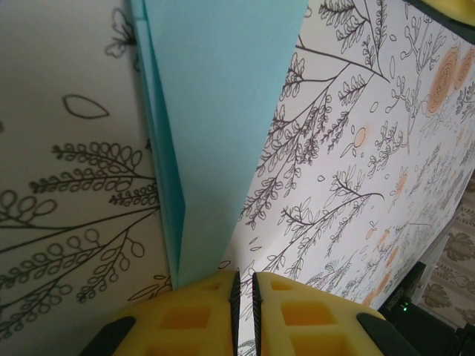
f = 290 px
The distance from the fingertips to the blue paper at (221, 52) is 0.070 m.
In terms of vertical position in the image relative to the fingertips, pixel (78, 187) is further up.
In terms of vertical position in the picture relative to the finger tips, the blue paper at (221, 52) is further up.
